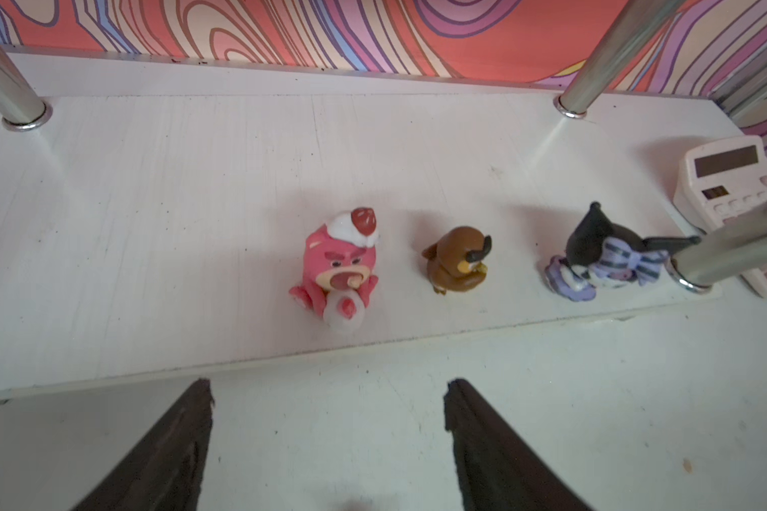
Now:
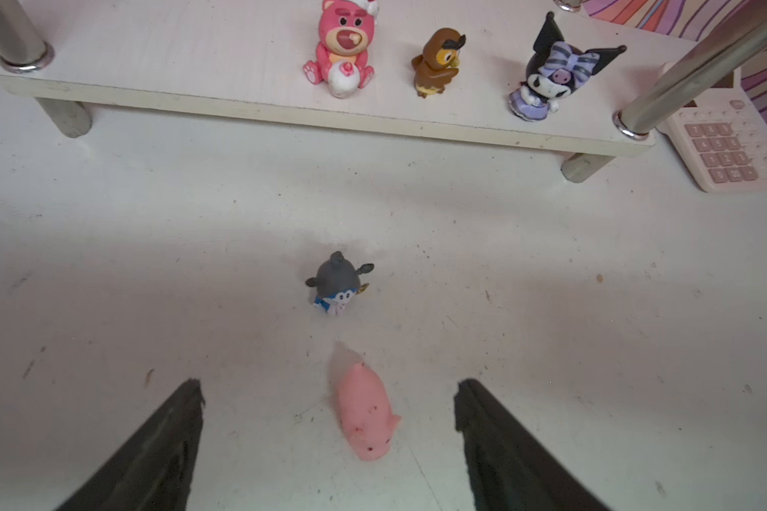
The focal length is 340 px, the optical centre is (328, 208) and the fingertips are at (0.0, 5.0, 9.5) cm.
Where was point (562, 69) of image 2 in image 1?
[622, 270]
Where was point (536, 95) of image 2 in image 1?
[584, 283]
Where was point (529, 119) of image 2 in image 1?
[575, 300]
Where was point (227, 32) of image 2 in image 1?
[189, 246]
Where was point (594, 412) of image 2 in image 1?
out of view
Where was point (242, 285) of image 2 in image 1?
out of view
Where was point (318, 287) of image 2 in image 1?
out of view
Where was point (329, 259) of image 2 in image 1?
out of view
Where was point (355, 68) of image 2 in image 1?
[358, 302]
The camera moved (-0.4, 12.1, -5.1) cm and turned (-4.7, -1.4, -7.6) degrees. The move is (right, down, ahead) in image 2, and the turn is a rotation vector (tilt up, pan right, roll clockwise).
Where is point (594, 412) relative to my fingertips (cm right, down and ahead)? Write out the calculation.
In image 1: out of view, so can't triangulate
Depth by eye ≈ 24.1 cm
Right of the camera ≈ 18.9 cm
Down from the camera ≈ 13.6 cm
Offset = (right, down, depth) - fingertips = (18.9, 13.6, 24.1) - (0.0, 5.0, 9.5) = (18.9, 8.6, 14.6) cm
Between the fingers? no
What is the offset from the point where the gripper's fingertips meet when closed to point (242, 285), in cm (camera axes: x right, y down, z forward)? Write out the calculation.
In image 1: out of view, so can't triangulate
Depth by eye ≈ 24.2 cm
Right of the camera ≈ -6.1 cm
Down from the camera ≈ 5.2 cm
Offset = (right, down, depth) - fingertips = (-6.1, 5.2, 24.2) - (0.0, 5.0, 9.5) = (-6.1, 0.2, 14.7) cm
Between the fingers? no
